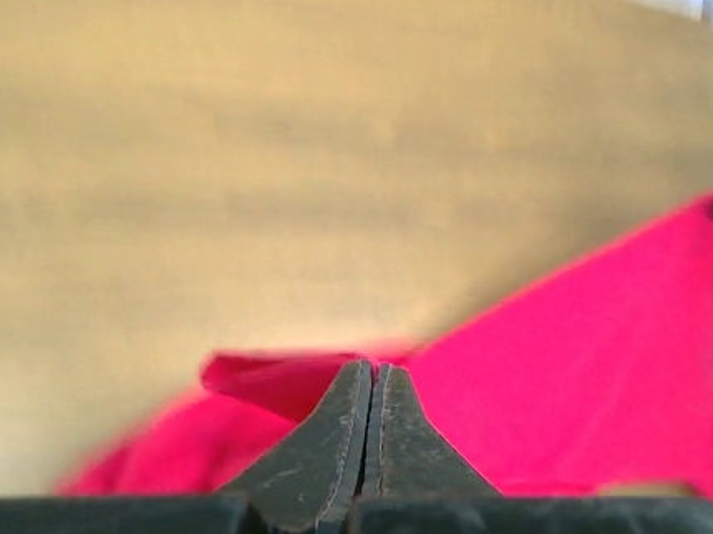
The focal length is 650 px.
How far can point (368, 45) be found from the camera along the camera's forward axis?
546 mm

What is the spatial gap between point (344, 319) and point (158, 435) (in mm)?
144

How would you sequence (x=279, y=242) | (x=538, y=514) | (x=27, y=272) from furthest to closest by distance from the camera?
(x=279, y=242)
(x=27, y=272)
(x=538, y=514)

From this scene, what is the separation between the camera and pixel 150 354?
1.253 ft

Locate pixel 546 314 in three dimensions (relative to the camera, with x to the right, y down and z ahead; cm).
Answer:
(14.6, 3.6, 48.7)

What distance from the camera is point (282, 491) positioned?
76 millimetres

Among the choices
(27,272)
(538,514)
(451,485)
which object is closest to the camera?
(538,514)

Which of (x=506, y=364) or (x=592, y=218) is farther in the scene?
(x=592, y=218)

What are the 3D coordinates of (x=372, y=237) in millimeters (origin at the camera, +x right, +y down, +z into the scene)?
(12, -21, 480)

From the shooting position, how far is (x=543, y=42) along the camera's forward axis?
65.8 centimetres

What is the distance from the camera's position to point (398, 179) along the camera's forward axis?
1.672 feet

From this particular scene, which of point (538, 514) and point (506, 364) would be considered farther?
point (506, 364)

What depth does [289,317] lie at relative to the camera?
16.87 inches

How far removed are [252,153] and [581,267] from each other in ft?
0.901

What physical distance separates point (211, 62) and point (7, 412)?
0.266 m

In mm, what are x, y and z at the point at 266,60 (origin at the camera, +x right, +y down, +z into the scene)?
(-66, -152, 493)

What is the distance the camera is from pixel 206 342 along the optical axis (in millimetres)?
399

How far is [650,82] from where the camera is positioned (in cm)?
72.6

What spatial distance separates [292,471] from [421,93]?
0.504 meters

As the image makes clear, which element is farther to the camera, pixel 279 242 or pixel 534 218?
pixel 534 218

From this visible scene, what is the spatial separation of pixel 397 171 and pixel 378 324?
0.422 ft

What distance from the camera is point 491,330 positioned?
0.469 metres

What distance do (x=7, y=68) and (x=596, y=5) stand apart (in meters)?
0.600
